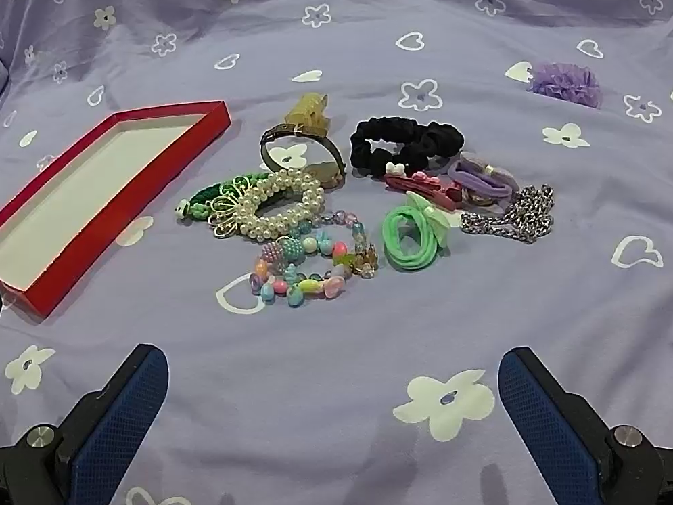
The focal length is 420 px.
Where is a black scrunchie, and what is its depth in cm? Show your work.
Position in the image: (428, 143)
Opposite edges: (352, 147), (461, 147)
Apparent span = 461 - 352 = 109 px
Real span: about 8.3 cm
Depth = focal length * real span / apparent span = 420 * 8.3 / 109 = 32.0 cm
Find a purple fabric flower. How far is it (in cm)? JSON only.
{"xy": [567, 82], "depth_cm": 33.0}
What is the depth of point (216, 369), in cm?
19.7
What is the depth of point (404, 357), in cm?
19.0
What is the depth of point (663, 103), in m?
0.372
